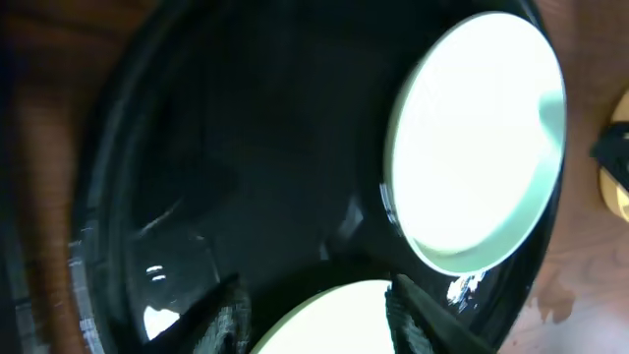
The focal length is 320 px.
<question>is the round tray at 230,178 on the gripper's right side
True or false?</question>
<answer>False.</answer>
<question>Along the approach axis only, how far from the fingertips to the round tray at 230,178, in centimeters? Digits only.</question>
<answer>7.7</answer>
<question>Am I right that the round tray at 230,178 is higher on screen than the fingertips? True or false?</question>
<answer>True.</answer>
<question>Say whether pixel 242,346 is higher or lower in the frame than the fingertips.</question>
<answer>Lower.</answer>
